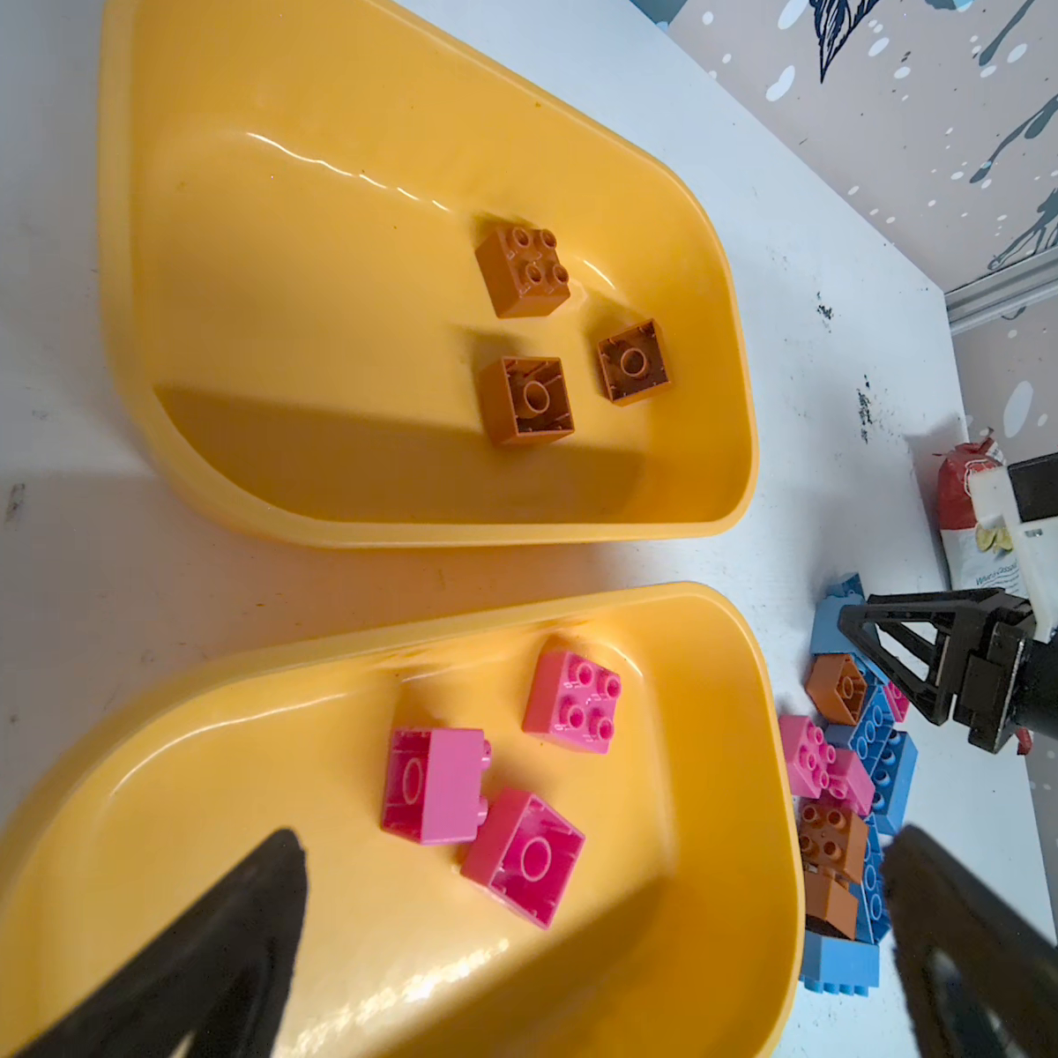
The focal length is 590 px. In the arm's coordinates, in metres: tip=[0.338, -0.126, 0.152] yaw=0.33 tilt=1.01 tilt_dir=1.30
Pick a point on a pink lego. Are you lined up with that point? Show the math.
Pink lego: pixel (434, 806)
Going straight down, the gripper lands at: (315, 786)
Error right in the picture: about 0.026 m
Error up in the picture: about -0.005 m
Picture right, in the arm's axes = (cos(yaw), sin(yaw)) = (cos(0.33), sin(0.33)) = (0.946, 0.324)
Picture up, in the arm's axes = (-sin(yaw), cos(yaw)) = (-0.324, 0.946)
Move = error right * picture right + error up * picture up = 0.026 * (0.946, 0.324) + (-0.005) * (-0.324, 0.946) = (0.026, 0.004) m
New position = tip + move = (0.338, -0.126) + (0.026, 0.004) = (0.364, -0.122) m
Length of the move = sqrt(0.026^2 + 0.004^2) = 0.026 m
Lined up (within 0.02 m)? 0.026 >= 0.02, so no
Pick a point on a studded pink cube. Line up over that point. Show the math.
Studded pink cube: pixel (575, 689)
Going straight down, the gripper lands at: (315, 786)
Error right in the picture: about 0.091 m
Error up in the picture: about 0.030 m
Picture right, in the arm's axes = (cos(yaw), sin(yaw)) = (cos(0.33), sin(0.33)) = (0.946, 0.324)
Picture up, in the arm's axes = (-sin(yaw), cos(yaw)) = (-0.324, 0.946)
Move = error right * picture right + error up * picture up = 0.091 * (0.946, 0.324) + 0.030 * (-0.324, 0.946) = (0.076, 0.058) m
New position = tip + move = (0.338, -0.126) + (0.076, 0.058) = (0.414, -0.068) m
Length of the move = sqrt(0.076^2 + 0.058^2) = 0.096 m
Already lined up (within 0.02 m)? 0.096 >= 0.02, so no
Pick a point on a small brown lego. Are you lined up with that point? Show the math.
Small brown lego: pixel (517, 255)
Going straight down, the gripper lands at: (315, 786)
Error right in the picture: about 0.050 m
Error up in the picture: about 0.203 m
Picture right, in the arm's axes = (cos(yaw), sin(yaw)) = (cos(0.33), sin(0.33)) = (0.946, 0.324)
Picture up, in the arm's axes = (-sin(yaw), cos(yaw)) = (-0.324, 0.946)
Move = error right * picture right + error up * picture up = 0.050 * (0.946, 0.324) + 0.203 * (-0.324, 0.946) = (-0.018, 0.208) m
New position = tip + move = (0.338, -0.126) + (-0.018, 0.208) = (0.320, 0.082) m
Length of the move = sqrt((-0.018)^2 + 0.208^2) = 0.209 m
Lined up (within 0.02 m)? 0.209 >= 0.02, so no
